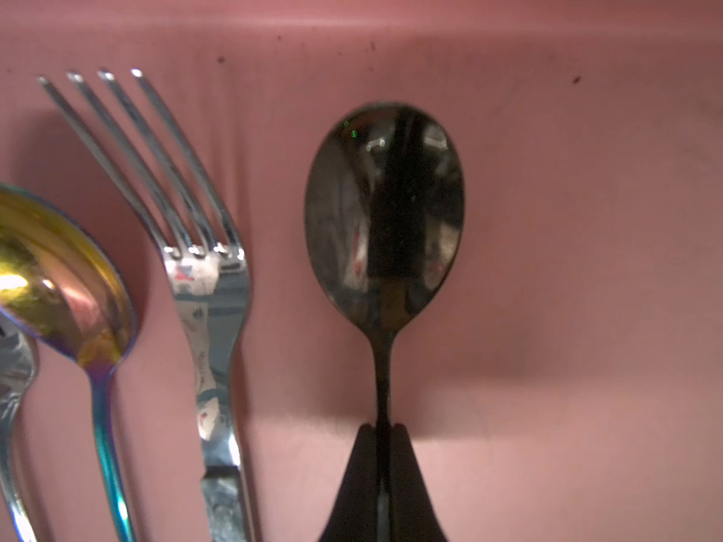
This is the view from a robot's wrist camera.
Can you tell how far the spot at (598, 423) is from the camera?

95 millimetres

How much greater is the camera distance to the spot at (69, 496) than to the spot at (358, 313)?

34 millimetres

The plain silver fork at (208, 281) and the spot at (598, 423): distance?

130 millimetres

i need the depth for the spot at (412, 456)

79 millimetres

